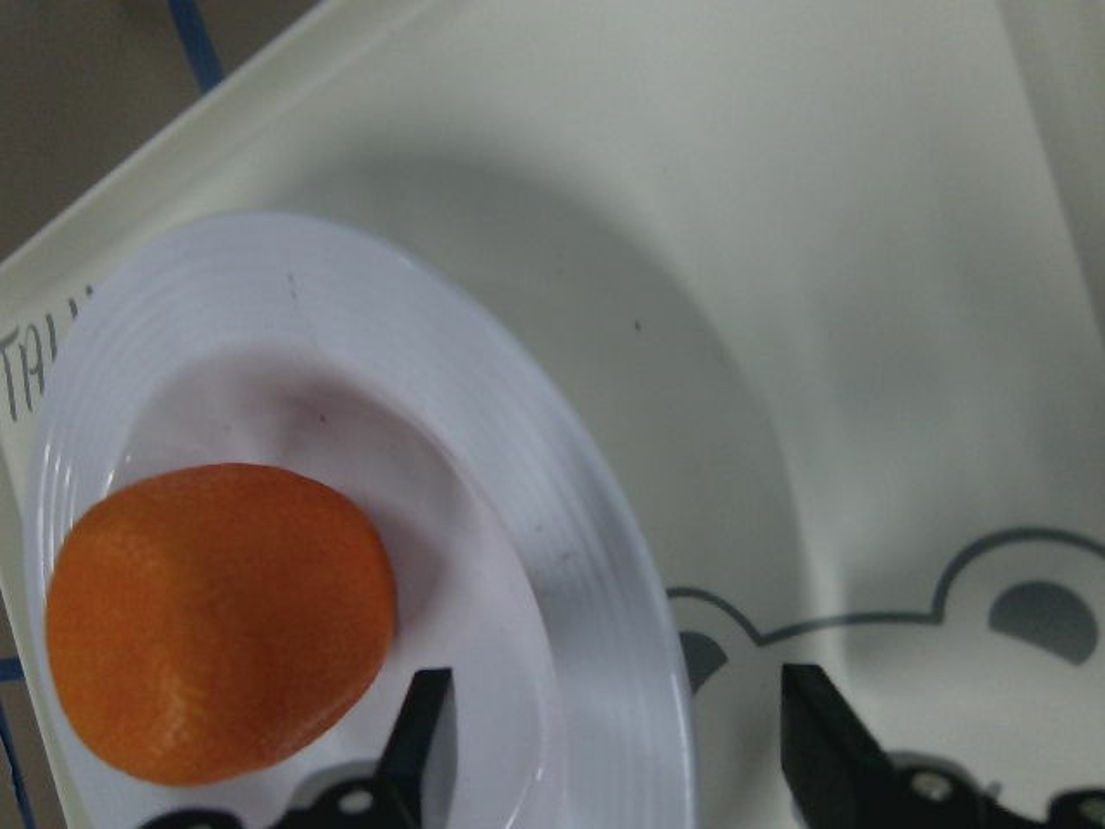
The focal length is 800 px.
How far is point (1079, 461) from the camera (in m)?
0.137
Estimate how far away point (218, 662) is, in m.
0.160
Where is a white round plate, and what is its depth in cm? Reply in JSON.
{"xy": [259, 337], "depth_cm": 19.2}
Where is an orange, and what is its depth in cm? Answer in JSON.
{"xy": [220, 603], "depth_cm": 16.3}
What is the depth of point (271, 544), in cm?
17.7
